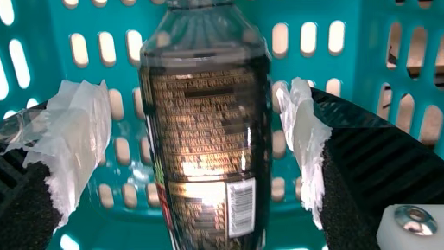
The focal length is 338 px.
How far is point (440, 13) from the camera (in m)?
0.144
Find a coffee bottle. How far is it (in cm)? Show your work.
Location: (210, 115)
Edge pixels: (143, 110), (269, 107)
Size in pixels = √((269 − 143)² + (110 − 107)²) = 126 px
Actual size ≈ 6.0 cm
Distance from the camera = focal length × actual size ÷ size in pixels = 338 × 6.0 ÷ 126 = 16.1 cm
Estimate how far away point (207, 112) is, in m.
0.150
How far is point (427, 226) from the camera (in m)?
0.065
